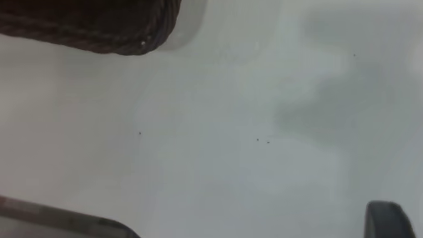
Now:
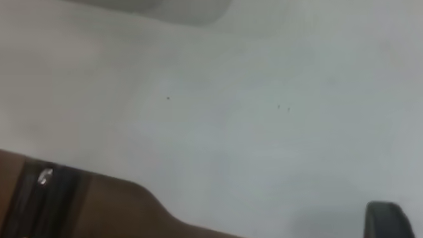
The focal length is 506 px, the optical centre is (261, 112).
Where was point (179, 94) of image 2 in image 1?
[153, 129]
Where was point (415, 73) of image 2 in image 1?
[409, 97]
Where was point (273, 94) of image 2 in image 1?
[254, 126]
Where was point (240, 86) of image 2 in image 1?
[218, 118]
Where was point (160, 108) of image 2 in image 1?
[134, 144]
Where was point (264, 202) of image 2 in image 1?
[249, 237]
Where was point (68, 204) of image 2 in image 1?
hidden
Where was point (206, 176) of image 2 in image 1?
[188, 213]
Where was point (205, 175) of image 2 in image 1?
[188, 212]
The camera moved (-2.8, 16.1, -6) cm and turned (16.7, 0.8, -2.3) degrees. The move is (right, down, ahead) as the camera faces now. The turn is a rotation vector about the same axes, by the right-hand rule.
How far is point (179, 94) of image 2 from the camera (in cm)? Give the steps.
In image 1: (153, 129)
Lens distortion: small
With the camera's turn undone = (153, 129) rotated by (-16.7, -0.8, 2.3) degrees = (136, 278)
Parallax in y = 278 - 94 = 184 px
Pixels from centre = 278 - 112 = 166 px
Depth = (focal length * move down - pixels from centre * move ahead) / parallax = (506 * 16.1 - 166 * (-6)) / 184 = (8146.6 - (-996)) / 184 = 9142.6 / 184 = 49.7 cm
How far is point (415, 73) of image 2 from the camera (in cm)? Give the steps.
In image 1: (409, 97)
Lens distortion: small
With the camera's turn undone = (409, 97) rotated by (-16.7, -0.8, 2.3) degrees = (404, 253)
Parallax in y = 253 - 73 = 180 px
Pixels from centre = 253 - 112 = 141 px
Depth = (focal length * move down - pixels from centre * move ahead) / parallax = (506 * 16.1 - 141 * (-6)) / 180 = (8146.6 - (-846)) / 180 = 8992.6 / 180 = 50.0 cm
